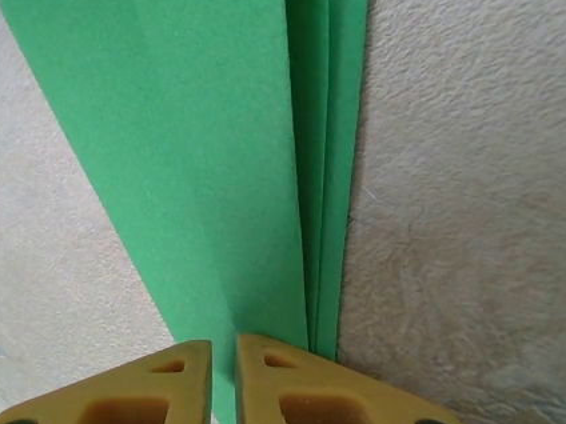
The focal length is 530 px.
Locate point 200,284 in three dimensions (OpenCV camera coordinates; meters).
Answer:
(-0.016, 0.014, 0.099)

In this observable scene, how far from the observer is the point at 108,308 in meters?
0.12

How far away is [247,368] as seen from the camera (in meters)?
0.08

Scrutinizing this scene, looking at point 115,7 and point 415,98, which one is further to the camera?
point 115,7

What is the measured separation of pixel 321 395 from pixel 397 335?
1.4 cm

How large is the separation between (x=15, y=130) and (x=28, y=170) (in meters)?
0.01

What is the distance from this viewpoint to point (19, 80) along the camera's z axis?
0.401 feet

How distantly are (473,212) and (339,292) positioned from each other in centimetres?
2.3

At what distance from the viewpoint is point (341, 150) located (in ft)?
0.24

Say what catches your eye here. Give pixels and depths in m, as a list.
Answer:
- paper [200, 122]: 0.083 m

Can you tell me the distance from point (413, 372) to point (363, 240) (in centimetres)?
2.0

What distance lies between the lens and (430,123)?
0.223 feet

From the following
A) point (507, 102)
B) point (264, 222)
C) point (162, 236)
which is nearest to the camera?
point (507, 102)

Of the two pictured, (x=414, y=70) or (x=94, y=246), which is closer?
(x=414, y=70)

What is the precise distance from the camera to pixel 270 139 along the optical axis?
0.252ft

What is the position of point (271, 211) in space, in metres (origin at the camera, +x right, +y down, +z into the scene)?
(-0.002, 0.000, 0.081)

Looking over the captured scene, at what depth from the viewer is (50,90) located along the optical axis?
0.11 metres

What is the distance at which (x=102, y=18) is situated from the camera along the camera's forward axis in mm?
95
